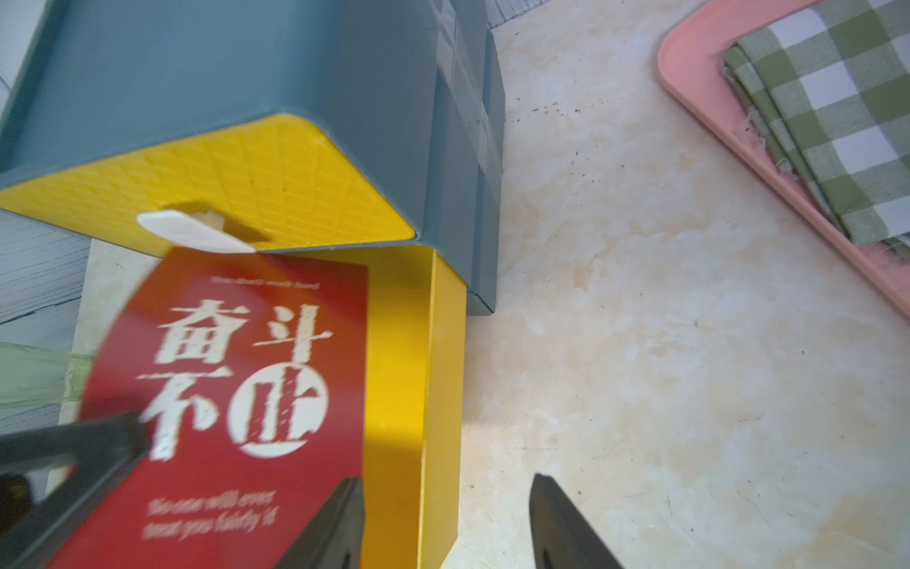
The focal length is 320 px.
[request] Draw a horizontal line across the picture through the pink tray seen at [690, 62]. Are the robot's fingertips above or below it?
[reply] below
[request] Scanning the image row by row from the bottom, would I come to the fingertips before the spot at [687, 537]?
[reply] no
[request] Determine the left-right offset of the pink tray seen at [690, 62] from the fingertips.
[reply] 19.8 cm to the right
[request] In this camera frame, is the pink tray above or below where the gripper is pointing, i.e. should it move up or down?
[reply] up
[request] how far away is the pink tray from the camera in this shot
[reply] about 26.5 cm
